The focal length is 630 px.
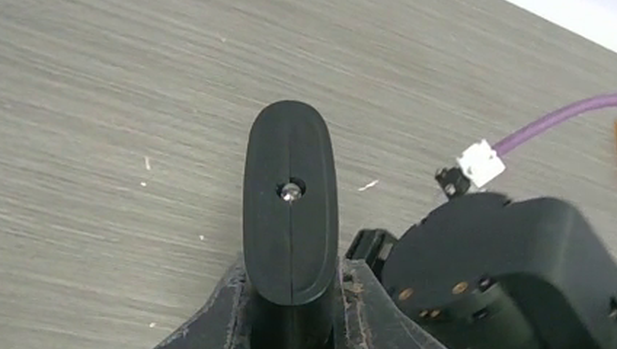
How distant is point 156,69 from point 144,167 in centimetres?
9.1

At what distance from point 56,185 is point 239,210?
5.09 inches

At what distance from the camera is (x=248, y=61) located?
0.546 m

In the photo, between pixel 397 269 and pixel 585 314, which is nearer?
pixel 585 314

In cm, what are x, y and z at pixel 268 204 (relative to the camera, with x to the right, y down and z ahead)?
(-0.6, 0.5, 9.6)

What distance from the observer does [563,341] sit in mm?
192

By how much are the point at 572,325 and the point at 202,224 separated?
0.309m

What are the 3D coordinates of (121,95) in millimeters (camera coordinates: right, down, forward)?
(-140, -59, 476)

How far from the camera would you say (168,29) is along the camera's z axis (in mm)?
525

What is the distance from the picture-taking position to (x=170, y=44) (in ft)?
1.706

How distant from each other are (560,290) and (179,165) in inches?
13.24

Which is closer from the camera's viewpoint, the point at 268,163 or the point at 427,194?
the point at 268,163

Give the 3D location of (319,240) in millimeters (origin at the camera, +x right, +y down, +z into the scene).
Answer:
(2, 10, 94)

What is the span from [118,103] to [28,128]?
6.7 cm

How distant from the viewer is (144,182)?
0.450m

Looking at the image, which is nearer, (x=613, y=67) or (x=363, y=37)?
(x=363, y=37)

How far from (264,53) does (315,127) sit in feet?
1.542

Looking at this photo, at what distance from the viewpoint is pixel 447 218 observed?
227 millimetres

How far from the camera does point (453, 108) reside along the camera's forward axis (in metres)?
0.636

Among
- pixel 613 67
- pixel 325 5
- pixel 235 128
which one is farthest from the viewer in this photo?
pixel 613 67

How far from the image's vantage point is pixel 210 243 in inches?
17.68

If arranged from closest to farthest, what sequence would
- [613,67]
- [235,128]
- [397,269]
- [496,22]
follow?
1. [397,269]
2. [235,128]
3. [496,22]
4. [613,67]

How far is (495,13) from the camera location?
2.468 ft
